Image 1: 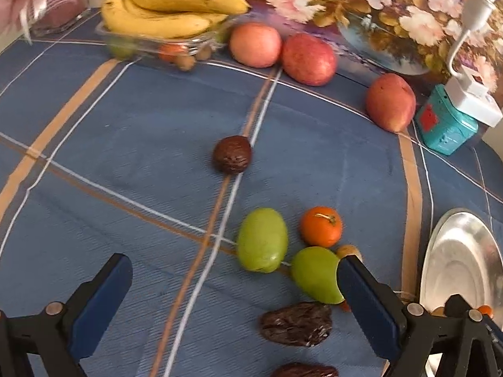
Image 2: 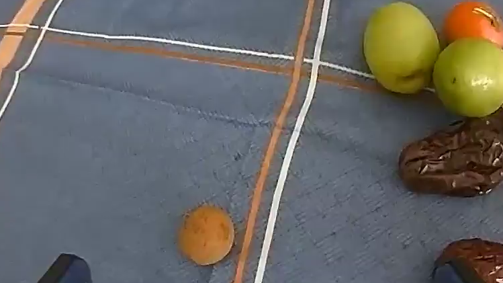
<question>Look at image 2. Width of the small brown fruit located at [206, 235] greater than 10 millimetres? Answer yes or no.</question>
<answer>yes</answer>
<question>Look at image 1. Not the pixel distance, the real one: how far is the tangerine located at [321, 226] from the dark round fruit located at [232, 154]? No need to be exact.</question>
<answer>about 94 millimetres</answer>
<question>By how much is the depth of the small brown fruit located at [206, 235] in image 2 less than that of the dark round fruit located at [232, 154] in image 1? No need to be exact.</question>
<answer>39 millimetres</answer>
